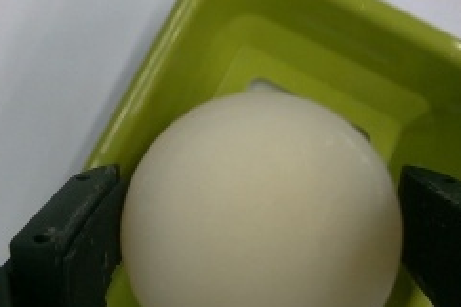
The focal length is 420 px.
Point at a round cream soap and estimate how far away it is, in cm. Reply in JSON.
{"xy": [263, 222], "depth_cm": 7.7}
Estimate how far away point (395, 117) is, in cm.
13.2
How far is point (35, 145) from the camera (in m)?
0.140
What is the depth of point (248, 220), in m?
0.077
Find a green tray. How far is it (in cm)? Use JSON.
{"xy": [269, 23], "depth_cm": 13.2}
